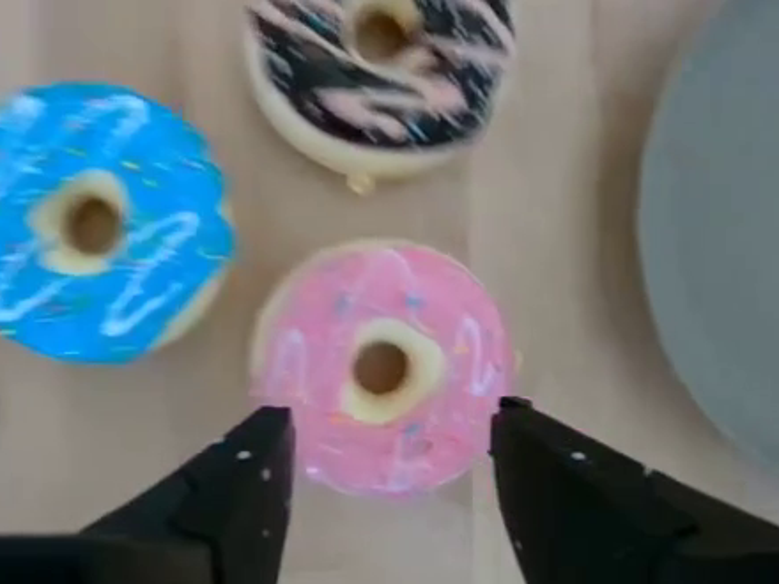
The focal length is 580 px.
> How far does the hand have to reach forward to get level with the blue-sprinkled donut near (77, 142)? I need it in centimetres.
7.3 centimetres
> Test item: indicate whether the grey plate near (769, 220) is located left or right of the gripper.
Right
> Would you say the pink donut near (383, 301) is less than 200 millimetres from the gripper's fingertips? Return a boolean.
True
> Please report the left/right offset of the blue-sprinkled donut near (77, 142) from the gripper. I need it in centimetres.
8.4 centimetres left
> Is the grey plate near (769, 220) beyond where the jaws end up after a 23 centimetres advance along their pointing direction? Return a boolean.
False
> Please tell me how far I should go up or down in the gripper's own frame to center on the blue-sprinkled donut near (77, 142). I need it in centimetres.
4.6 centimetres up
